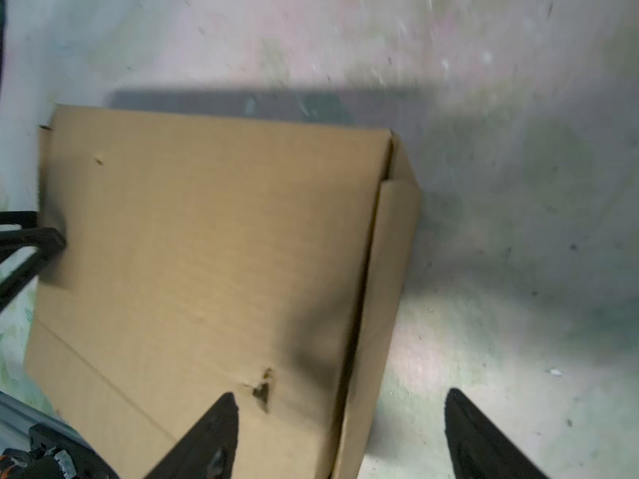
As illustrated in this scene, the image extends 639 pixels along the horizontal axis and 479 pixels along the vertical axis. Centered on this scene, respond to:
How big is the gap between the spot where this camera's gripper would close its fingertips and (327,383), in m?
0.008

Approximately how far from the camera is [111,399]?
16.9 cm

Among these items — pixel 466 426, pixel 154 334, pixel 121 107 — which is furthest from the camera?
pixel 121 107

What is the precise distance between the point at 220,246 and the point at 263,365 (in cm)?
5.3

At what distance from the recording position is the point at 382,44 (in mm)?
150

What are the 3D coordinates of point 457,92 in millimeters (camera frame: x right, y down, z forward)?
(70, -69, 134)

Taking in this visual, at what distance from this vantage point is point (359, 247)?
0.096m

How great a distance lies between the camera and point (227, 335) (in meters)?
0.124

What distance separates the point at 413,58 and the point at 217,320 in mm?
159

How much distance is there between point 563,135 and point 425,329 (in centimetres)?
10.8

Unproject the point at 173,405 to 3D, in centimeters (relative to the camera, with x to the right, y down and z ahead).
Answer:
(-7.5, 8.0, 14.1)

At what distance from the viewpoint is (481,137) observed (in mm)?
130

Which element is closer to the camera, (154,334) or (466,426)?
(466,426)

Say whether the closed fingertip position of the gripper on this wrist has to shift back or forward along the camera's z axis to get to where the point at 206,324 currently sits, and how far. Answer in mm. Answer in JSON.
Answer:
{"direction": "forward", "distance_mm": 37}

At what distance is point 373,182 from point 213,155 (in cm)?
8.2

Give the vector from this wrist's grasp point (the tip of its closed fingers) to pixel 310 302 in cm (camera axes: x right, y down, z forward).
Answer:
(-0.9, -3.1, 1.1)

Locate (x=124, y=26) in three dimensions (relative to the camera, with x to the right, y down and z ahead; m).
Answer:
(-0.173, -0.176, 0.256)

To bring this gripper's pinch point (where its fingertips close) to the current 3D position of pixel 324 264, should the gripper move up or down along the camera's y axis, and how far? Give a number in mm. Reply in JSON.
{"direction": "up", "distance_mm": 44}

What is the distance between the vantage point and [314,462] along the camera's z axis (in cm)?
10.2

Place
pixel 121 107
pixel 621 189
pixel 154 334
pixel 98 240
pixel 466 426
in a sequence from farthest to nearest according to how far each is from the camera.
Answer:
pixel 121 107
pixel 98 240
pixel 154 334
pixel 621 189
pixel 466 426

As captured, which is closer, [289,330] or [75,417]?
[289,330]

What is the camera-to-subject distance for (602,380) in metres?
0.112

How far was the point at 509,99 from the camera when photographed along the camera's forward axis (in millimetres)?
124

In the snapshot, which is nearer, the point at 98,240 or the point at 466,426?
the point at 466,426

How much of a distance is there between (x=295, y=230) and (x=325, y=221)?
13 millimetres

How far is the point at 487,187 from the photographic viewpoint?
13.0 centimetres

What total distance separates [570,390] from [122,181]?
25.7 cm
